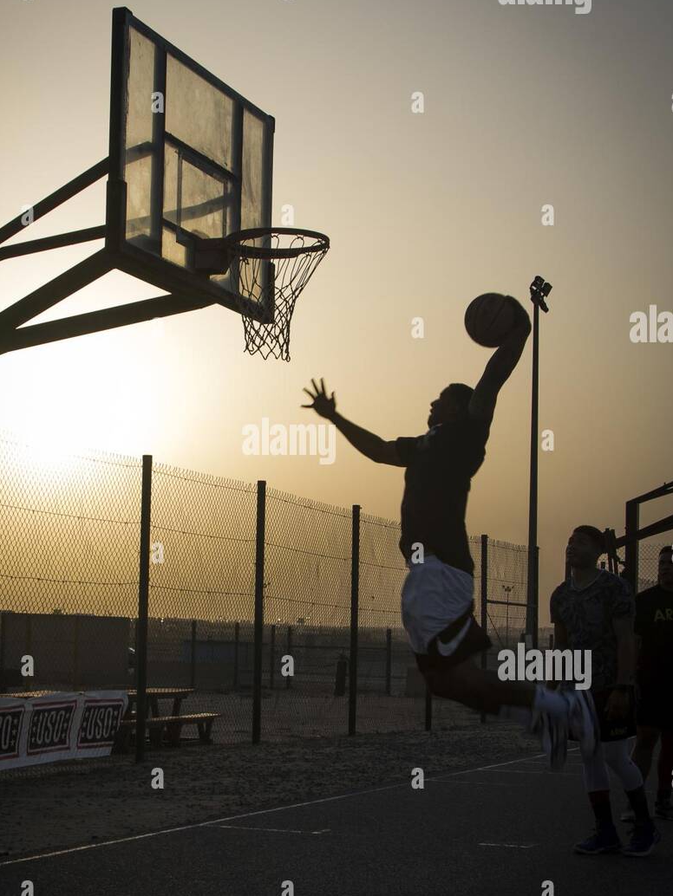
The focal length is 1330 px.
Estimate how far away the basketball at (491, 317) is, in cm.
631.6
